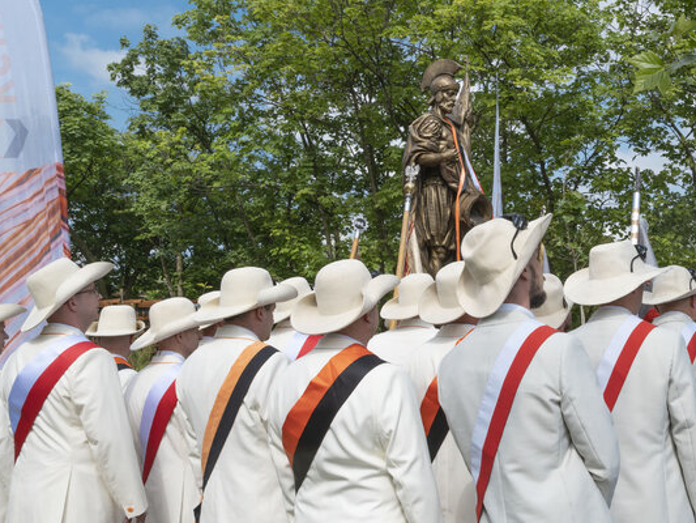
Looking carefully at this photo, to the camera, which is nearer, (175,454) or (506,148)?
(175,454)

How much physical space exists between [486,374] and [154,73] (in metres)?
25.9

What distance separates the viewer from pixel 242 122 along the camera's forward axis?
75.3ft

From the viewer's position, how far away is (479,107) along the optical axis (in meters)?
18.5

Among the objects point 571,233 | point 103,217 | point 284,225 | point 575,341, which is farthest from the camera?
point 103,217

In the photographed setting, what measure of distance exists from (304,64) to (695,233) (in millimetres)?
20478

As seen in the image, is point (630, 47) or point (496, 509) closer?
point (496, 509)

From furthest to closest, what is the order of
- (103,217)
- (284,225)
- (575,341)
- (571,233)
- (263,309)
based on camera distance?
1. (103,217)
2. (284,225)
3. (571,233)
4. (263,309)
5. (575,341)

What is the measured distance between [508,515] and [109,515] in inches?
84.3

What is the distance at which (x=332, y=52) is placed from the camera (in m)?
19.7

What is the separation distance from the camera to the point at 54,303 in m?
3.97

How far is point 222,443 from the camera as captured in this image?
12.1 feet

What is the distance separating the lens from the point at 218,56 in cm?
2210

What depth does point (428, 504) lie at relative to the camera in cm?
267

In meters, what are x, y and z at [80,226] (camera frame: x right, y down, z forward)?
(-10.76, -1.39, 31.41)

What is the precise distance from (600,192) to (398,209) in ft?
17.1

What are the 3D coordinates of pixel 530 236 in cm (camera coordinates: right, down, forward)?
(66, -9, 280)

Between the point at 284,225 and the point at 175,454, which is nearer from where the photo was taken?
the point at 175,454

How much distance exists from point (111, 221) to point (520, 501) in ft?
101

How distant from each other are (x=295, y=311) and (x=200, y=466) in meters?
1.19

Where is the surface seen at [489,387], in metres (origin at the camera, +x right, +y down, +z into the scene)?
(0.50, 0.45, 2.75)

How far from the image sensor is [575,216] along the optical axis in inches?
732

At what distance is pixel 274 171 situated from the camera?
72.9 ft
